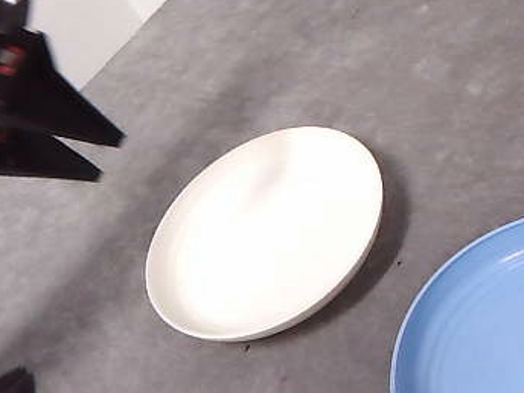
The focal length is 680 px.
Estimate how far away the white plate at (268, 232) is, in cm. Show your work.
True span ≈ 19.5 cm
Edge pixels: (160, 315), (370, 157)
Span in the image = √((370 − 160)² + (315 − 157)²) = 263 px
Distance = focal length × true span / span in the image = 680 × 19.5 / 263 = 50.4 cm
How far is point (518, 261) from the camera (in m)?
0.410
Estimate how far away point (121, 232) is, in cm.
63.4
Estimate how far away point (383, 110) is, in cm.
57.4
